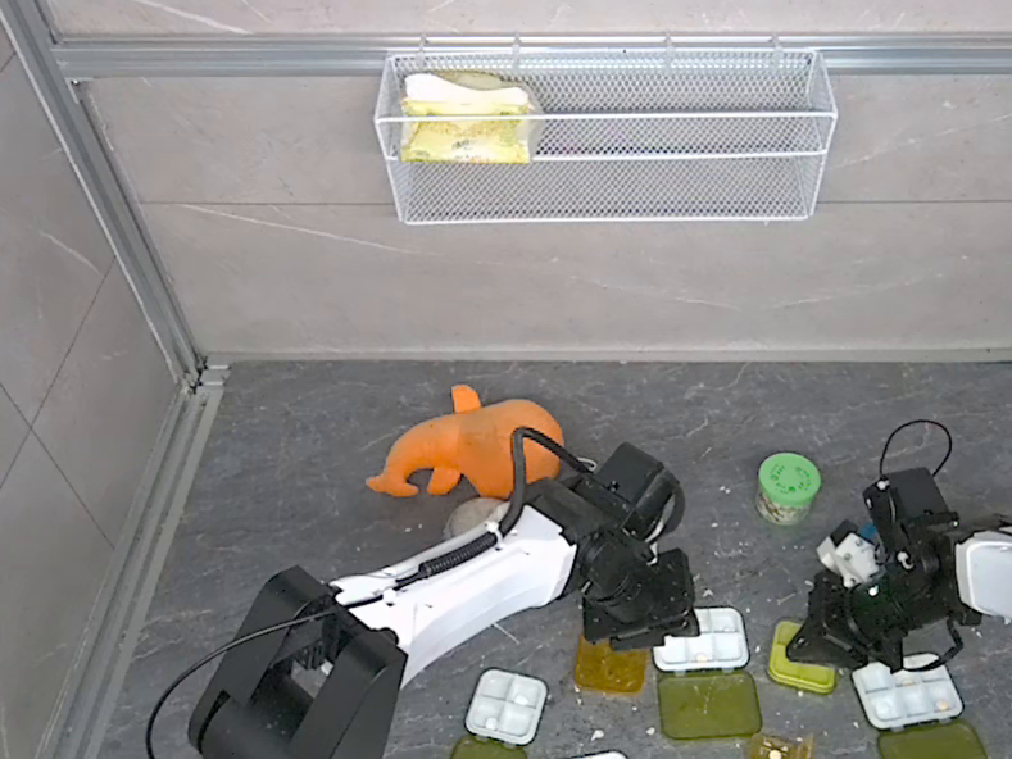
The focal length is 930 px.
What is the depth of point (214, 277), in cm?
116.6
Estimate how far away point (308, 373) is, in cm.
122.3
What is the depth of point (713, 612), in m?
0.981
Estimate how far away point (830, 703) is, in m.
0.933
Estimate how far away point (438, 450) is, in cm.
108.1
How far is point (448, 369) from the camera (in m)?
1.225
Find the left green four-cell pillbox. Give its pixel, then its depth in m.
(502, 714), 0.911 m
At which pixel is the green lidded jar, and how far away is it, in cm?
(786, 485), 104.3 cm
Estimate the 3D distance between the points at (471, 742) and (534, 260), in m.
0.575
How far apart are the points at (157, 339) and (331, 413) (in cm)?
25.5
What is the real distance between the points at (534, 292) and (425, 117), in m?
0.335
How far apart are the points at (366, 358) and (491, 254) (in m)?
0.234
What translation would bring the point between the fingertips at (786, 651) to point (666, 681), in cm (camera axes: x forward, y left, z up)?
-0.1, 12.1, -2.9
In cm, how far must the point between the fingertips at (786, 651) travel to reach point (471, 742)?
32.4
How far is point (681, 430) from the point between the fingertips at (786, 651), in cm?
32.5
